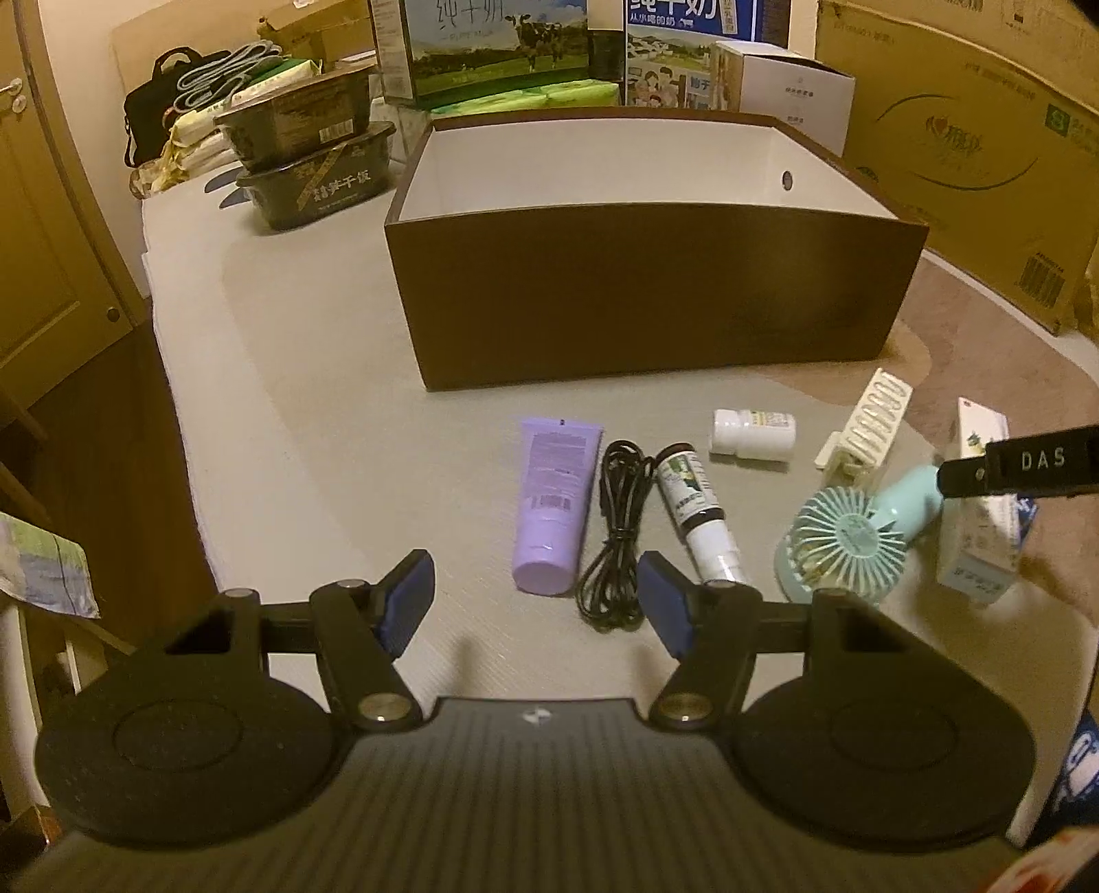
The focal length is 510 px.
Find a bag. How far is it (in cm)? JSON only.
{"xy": [150, 128], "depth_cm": 90.1}
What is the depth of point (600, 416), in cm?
30.8
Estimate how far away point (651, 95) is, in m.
0.624
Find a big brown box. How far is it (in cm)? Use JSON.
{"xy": [536, 233], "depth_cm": 24.8}
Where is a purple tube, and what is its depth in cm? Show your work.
Pixel: (558, 450)
Edges: (520, 502), (586, 513)
Size in pixels = sqrt((586 - 520)^2 + (513 - 502)^2) = 67 px
Physical size: about 3.2 cm
Depth = focal length * physical size / size in pixels = 510 * 3.2 / 67 = 24.4 cm
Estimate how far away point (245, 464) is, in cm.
29.9
